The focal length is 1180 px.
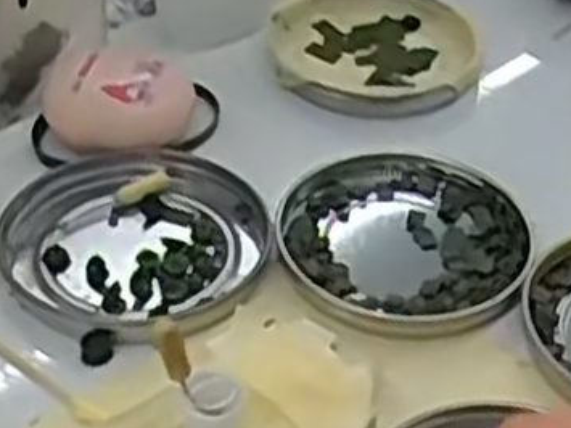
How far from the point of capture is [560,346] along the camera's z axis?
0.338m

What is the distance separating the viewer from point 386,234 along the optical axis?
0.378m

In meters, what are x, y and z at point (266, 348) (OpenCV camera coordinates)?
(-0.005, 0.033, 0.294)

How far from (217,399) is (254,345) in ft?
0.114

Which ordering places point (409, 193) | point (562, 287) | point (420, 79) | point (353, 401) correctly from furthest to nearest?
point (420, 79), point (409, 193), point (562, 287), point (353, 401)

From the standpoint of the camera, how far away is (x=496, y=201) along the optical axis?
381mm

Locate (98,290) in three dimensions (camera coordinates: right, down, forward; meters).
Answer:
(-0.055, 0.023, 0.353)

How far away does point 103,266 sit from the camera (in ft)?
1.177

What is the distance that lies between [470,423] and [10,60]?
20.3 centimetres

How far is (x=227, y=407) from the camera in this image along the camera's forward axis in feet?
0.854

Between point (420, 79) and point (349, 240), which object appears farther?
point (420, 79)

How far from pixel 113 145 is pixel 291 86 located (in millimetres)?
78

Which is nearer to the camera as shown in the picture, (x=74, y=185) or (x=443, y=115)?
(x=74, y=185)

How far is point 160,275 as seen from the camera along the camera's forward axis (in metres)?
0.357

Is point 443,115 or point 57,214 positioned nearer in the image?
point 57,214

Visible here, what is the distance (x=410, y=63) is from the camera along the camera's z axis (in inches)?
17.91

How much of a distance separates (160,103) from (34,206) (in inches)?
2.08

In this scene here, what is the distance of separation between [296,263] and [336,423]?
94 millimetres

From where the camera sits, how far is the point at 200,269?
1.181 ft

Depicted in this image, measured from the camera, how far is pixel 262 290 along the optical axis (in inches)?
13.88

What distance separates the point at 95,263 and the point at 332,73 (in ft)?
0.448

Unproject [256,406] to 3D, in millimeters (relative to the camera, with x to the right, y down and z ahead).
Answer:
(-7, 45, 278)

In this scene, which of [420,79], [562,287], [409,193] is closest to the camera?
[562,287]
